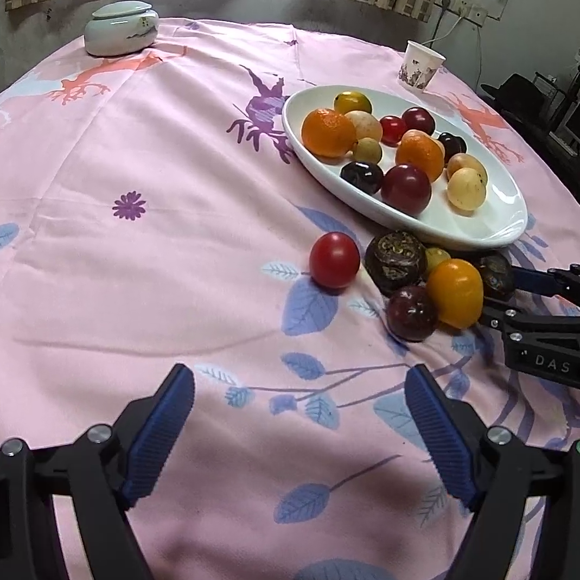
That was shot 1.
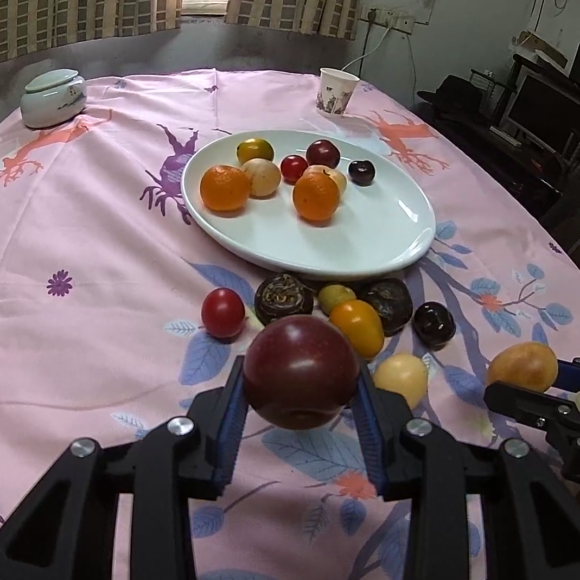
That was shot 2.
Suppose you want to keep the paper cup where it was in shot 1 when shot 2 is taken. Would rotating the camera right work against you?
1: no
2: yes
2
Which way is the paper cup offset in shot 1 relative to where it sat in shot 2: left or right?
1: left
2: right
2
